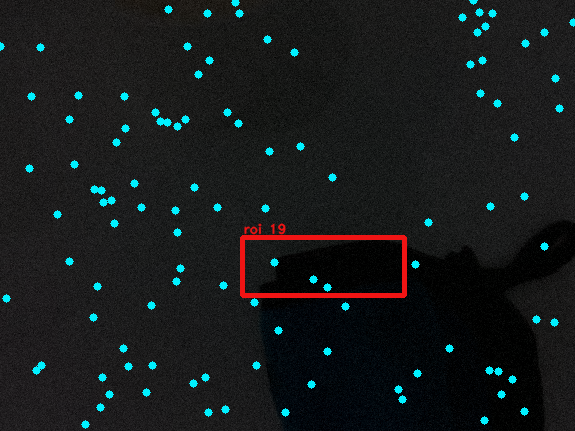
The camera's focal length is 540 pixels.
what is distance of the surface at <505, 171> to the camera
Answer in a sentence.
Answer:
The distance from the camera to the surface at <505, 171> comes out to 21.7 cm.
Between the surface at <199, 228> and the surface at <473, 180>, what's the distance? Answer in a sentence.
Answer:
The distance from the surface at <199, 228> to the surface at <473, 180> is 10.8 cm.
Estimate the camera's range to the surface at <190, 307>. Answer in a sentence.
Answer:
The camera depth at the surface at <190, 307> is 19.5 cm.
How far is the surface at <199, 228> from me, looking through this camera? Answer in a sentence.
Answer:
The camera sees the surface at <199, 228> at a depth of 20.2 cm.
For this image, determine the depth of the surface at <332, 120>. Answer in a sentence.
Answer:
The surface at <332, 120> has a depth from the camera of 21.5 cm.
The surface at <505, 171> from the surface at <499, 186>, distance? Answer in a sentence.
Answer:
The direct distance between the surface at <505, 171> and the surface at <499, 186> works out to 0.7 cm.
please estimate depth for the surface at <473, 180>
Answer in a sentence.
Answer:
The distance from the camera to the surface at <473, 180> comes out to 21.5 cm.
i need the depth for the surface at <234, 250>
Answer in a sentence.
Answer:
From where the picture was taken, the surface at <234, 250> is about 20.1 cm away.
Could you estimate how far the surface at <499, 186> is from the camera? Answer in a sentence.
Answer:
Seen from the camera, the surface at <499, 186> lies at a depth of 21.5 cm.
